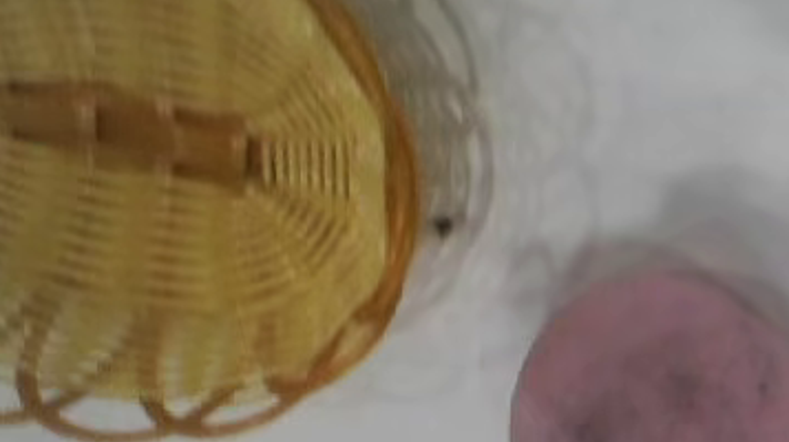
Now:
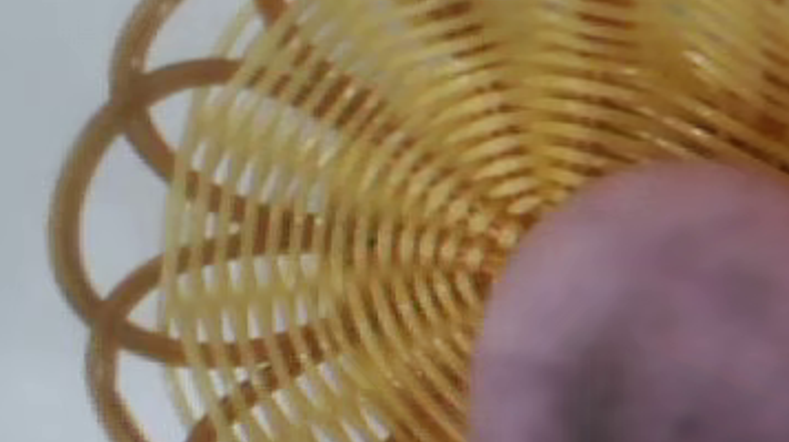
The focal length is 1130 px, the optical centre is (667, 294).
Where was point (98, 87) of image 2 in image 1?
out of view
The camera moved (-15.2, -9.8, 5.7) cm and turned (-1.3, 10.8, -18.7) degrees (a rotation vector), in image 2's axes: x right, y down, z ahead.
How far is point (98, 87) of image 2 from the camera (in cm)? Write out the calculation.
Match in image 1: out of view, so can't triangulate
Estimated depth ≈ 18.2 cm
